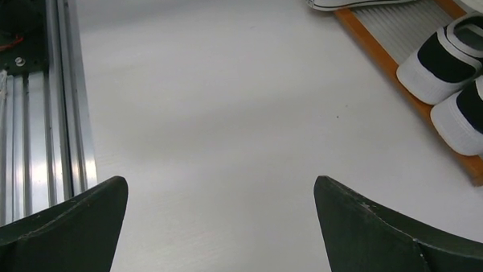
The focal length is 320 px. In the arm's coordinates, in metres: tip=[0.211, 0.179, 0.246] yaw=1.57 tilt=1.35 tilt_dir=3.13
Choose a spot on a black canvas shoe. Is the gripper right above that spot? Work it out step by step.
Black canvas shoe: pixel (459, 116)
Going straight down, the gripper lands at: (217, 257)
Offset right in the image ≈ 0.278 m
Offset up in the image ≈ 0.142 m
Image right, in the arm's axes = (cos(yaw), sin(yaw)) = (cos(1.57), sin(1.57)) = (0.001, 1.000)
Image up, in the arm's axes = (-sin(yaw), cos(yaw)) = (-1.000, 0.001)
Move = offset right × image right + offset up × image up = 0.278 × (0.001, 1.000) + 0.142 × (-1.000, 0.001) = (-0.142, 0.278) m
Target = tip + move = (0.211, 0.179) + (-0.142, 0.278) = (0.069, 0.457) m
Length of the move = √((-0.142)² + 0.278²) = 0.312 m
Lined up (within 0.02 m)? 0.312 ≥ 0.02, so no
